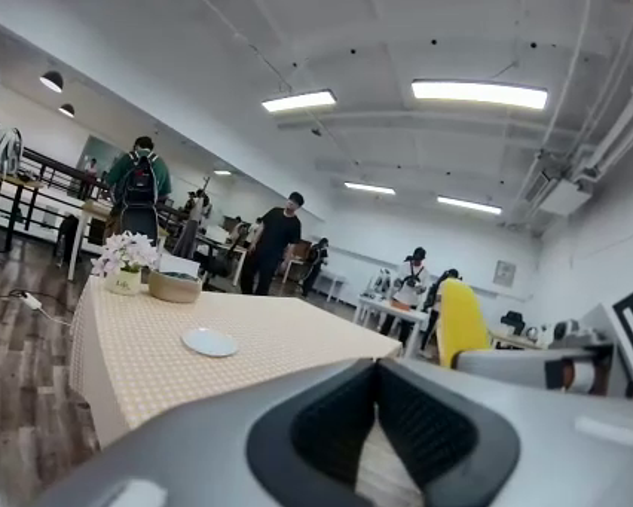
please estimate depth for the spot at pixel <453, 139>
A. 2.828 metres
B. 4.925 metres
A. 2.828 metres
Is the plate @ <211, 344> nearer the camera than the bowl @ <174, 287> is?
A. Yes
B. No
A. Yes
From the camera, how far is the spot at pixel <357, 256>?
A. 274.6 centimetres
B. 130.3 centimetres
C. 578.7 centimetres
C. 578.7 centimetres
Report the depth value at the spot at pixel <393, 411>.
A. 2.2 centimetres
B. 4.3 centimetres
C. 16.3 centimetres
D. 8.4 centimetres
D. 8.4 centimetres
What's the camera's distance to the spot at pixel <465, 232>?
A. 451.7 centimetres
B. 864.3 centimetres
A. 451.7 centimetres
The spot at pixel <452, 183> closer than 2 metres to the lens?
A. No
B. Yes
A. No
